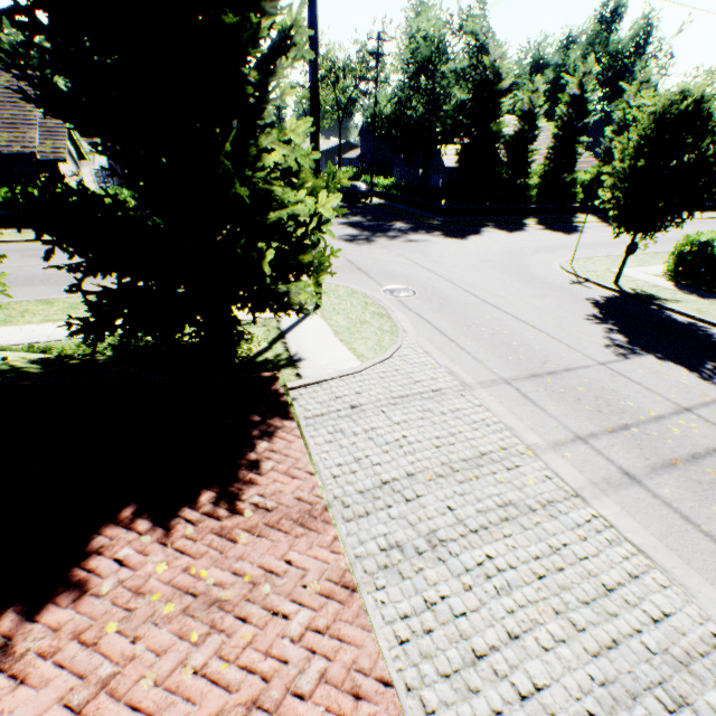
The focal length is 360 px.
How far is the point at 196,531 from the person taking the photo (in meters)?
4.06

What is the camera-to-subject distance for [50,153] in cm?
2033

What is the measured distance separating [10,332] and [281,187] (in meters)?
7.81

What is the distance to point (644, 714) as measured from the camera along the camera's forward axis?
2.96 metres

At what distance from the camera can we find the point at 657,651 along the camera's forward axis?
3350mm

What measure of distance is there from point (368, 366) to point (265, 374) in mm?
2135

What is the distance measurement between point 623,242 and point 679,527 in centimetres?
2250

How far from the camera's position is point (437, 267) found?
1496 centimetres

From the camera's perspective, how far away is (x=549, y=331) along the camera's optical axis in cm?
973

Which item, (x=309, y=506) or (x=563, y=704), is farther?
(x=309, y=506)

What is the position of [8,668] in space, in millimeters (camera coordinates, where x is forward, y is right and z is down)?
(2789, -2724, 2419)

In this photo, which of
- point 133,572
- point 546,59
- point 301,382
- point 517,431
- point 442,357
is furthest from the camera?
point 546,59

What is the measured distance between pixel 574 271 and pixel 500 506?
13643 mm

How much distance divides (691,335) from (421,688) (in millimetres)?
11588

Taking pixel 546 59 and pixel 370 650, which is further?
pixel 546 59

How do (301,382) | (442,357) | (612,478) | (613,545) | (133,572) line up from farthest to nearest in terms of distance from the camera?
(442,357) > (301,382) > (612,478) > (613,545) > (133,572)

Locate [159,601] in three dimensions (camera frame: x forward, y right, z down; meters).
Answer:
(3.38, -1.88, 2.30)

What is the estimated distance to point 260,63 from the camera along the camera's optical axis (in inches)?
216

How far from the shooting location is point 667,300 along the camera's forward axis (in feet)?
39.6

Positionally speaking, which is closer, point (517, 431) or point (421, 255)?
point (517, 431)

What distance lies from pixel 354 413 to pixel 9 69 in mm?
6600

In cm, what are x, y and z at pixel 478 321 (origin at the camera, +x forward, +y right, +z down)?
(1016, 341, -103)

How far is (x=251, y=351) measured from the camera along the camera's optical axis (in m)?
7.98
